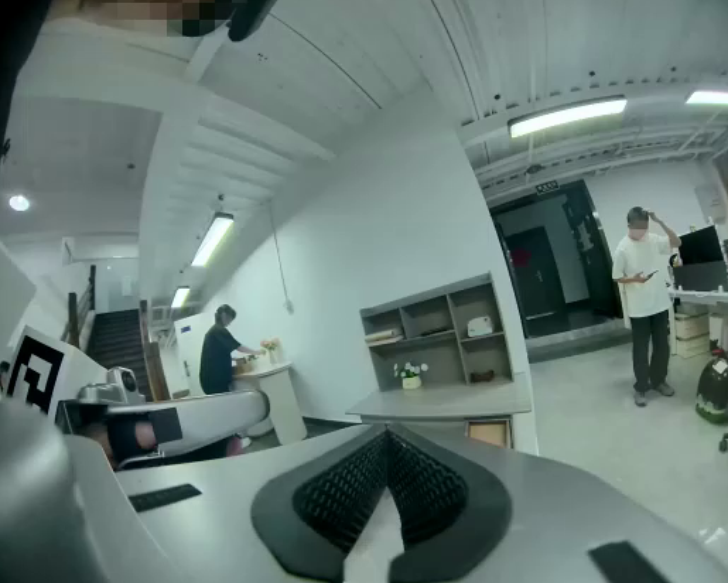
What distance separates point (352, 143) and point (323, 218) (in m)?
0.690

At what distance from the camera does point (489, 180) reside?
8.871ft

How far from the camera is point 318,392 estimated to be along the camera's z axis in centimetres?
194.7

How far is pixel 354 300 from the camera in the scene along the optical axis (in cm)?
166.2

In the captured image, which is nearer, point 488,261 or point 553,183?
point 488,261

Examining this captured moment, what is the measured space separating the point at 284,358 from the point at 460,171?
234.9 cm

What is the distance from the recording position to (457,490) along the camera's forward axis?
5.1 cm

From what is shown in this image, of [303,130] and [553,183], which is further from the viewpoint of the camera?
[553,183]

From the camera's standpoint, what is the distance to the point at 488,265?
1.099m

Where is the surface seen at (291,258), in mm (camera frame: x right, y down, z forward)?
(-722, -338, 2123)

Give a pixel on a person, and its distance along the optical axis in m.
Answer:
(222,353), 1.860 m

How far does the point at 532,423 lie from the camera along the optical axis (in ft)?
3.004

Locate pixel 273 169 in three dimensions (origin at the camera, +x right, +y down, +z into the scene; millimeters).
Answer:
(-905, -1215, 1954)

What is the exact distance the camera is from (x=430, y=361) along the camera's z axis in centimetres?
130.4

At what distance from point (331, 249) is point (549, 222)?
13.594 ft

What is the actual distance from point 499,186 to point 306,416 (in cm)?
423.5

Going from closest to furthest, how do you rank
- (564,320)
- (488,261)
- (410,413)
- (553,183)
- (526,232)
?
(410,413) < (488,261) < (553,183) < (564,320) < (526,232)

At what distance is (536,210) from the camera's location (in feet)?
10.840

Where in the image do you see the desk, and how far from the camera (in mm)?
[440, 405], 926 mm
